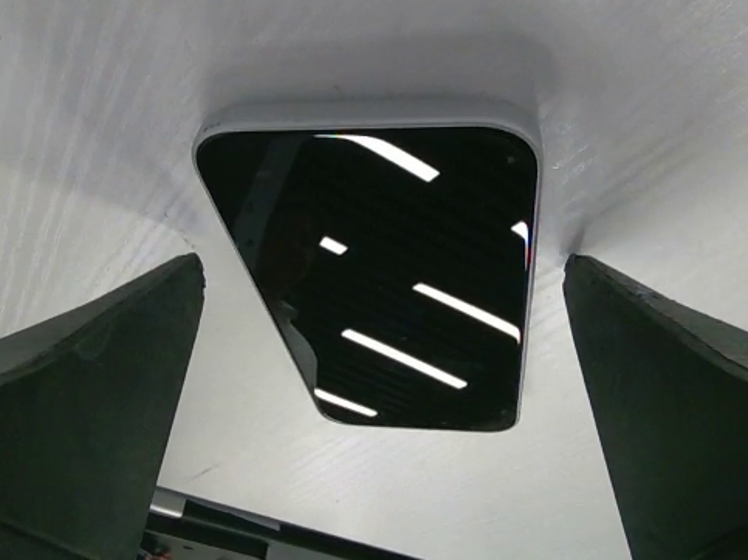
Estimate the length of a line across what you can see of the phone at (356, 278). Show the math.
Physical span: about 7.1 cm
Opposite edges: (254, 278), (530, 278)
Apparent span = 530 - 254 = 276 px
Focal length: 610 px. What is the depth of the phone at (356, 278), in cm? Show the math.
Depth = focal length * physical span / apparent span = 610 * 7.1 / 276 = 15.7 cm
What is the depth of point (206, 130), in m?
0.127
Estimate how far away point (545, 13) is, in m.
0.104
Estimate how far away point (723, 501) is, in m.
0.079
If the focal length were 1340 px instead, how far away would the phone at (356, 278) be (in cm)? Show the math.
Depth = focal length * physical span / apparent span = 1340 * 7.1 / 276 = 34.5 cm
